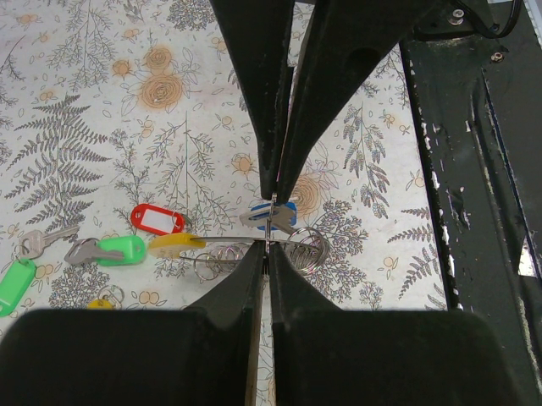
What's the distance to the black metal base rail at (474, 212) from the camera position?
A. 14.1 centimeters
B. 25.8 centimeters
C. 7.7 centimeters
B
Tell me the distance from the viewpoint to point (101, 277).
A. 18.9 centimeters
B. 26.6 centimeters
B
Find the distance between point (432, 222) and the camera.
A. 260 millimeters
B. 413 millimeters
A
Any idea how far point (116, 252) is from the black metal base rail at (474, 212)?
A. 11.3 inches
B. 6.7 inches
A
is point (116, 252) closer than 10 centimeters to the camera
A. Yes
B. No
B
